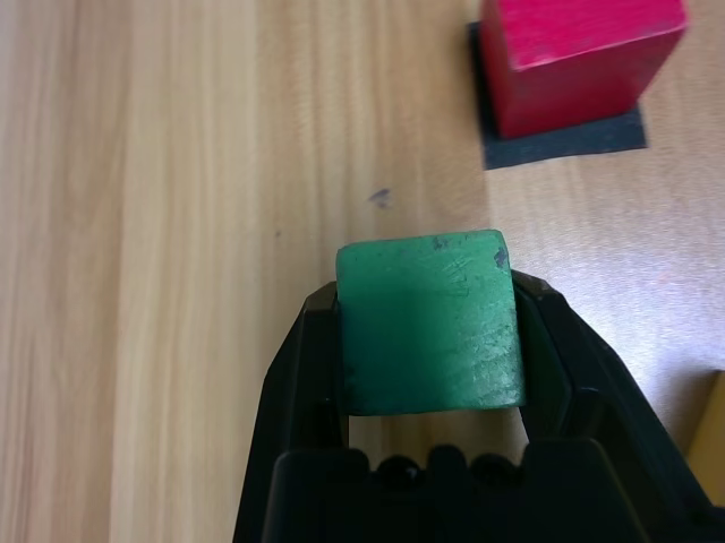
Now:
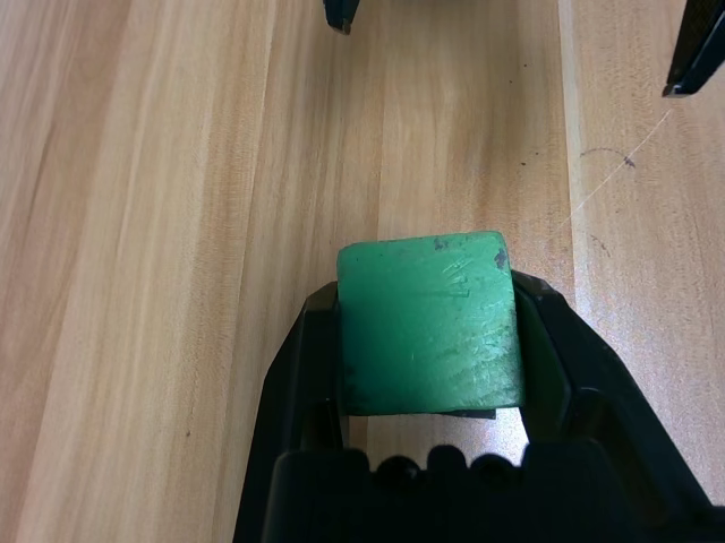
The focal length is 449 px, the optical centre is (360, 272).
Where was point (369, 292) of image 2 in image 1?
moved
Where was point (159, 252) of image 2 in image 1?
[243, 61]
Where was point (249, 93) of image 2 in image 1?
out of view
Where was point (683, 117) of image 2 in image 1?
out of view
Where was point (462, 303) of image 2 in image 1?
moved
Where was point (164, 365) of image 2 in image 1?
[267, 172]
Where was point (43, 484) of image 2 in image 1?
[161, 310]
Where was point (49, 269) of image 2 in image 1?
[131, 103]
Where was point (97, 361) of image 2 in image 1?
[195, 181]
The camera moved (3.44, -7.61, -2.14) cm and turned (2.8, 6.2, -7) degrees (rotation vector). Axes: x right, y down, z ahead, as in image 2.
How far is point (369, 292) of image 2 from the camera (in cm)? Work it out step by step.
Match in image 1: it moved, so can't triangulate
Depth ≈ 11.2 cm
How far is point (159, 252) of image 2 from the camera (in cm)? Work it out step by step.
Match in image 1: (243, 61)
Lens distortion: small
With the camera's turn undone = (243, 61) rotated by (-2.8, -6.2, 7) degrees = (219, 65)
Shift in y = 65 - 252 = -187 px
Pixels from centre = 65 - 272 = -207 px
Depth = (focal length · move down - pixels from centre · move ahead) / shift = (449 · (-7.61) - (-207) · (-2.14)) / (-187) = (-3416.89 - 442.98) / (-187) = -3859.87 / (-187) = 20.6 cm
